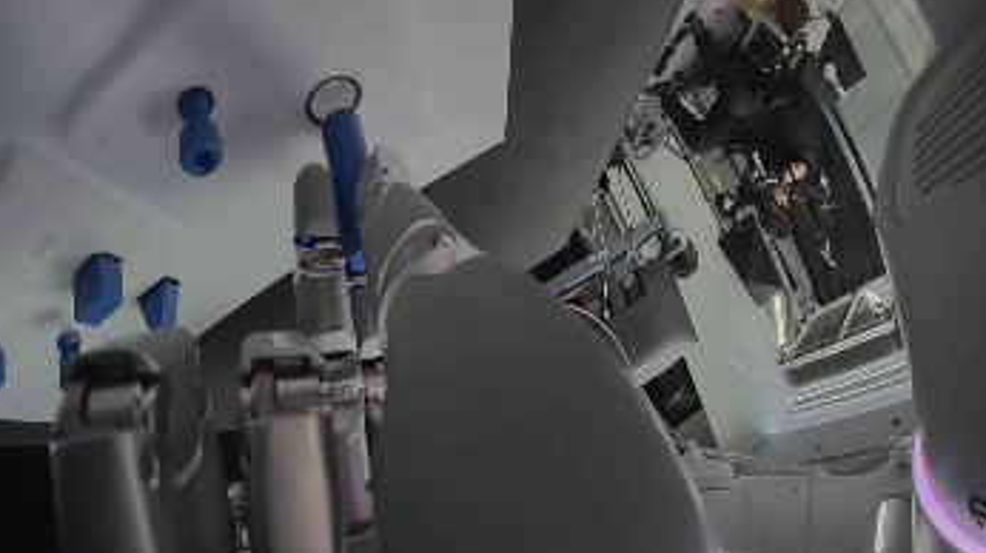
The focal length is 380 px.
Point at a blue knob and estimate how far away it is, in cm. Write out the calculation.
Pixel: (198, 123)
Endpoints: (197, 86), (202, 177)
Size in pixels = √((202 - 197)² + (177 - 86)²) = 91 px
Physical size ≈ 2.4 cm
Depth = focal length × physical size / size in pixels = 380 × 2.4 / 91 = 10.0 cm
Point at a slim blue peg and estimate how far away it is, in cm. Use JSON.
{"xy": [343, 158], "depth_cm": 13.2}
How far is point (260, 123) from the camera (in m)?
0.127
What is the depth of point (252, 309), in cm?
26.0
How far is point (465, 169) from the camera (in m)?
0.253
